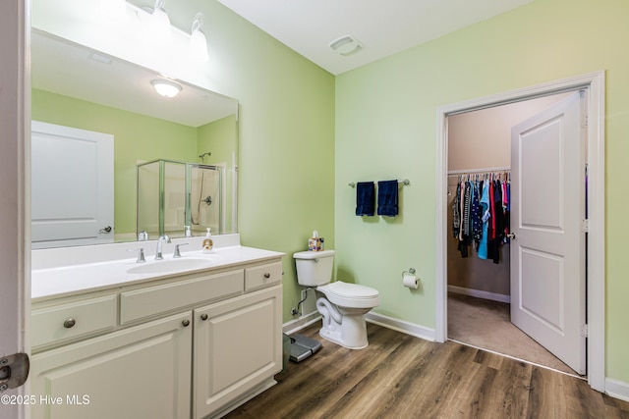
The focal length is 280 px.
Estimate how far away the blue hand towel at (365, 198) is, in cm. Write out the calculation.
Edge pixels: (366, 181), (365, 216)
Physical span ~ 33.5 cm
Span in the image = sqrt((366 - 365)**2 + (216 - 181)**2) = 35 px
Depth = focal length * physical span / span in the image = 280 * 33.5 / 35 = 268.0 cm
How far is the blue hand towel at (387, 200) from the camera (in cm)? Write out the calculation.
Edge pixels: (388, 180), (387, 216)
Physical span ~ 33.4 cm
Span in the image = sqrt((388 - 387)**2 + (216 - 180)**2) = 36 px
Depth = focal length * physical span / span in the image = 280 * 33.4 / 36 = 259.8 cm
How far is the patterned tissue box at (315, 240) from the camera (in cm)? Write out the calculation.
Edge pixels: (315, 229), (315, 251)
Physical span ~ 20.8 cm
Span in the image = 251 - 229 = 22 px
Depth = focal length * physical span / span in the image = 280 * 20.8 / 22 = 264.7 cm
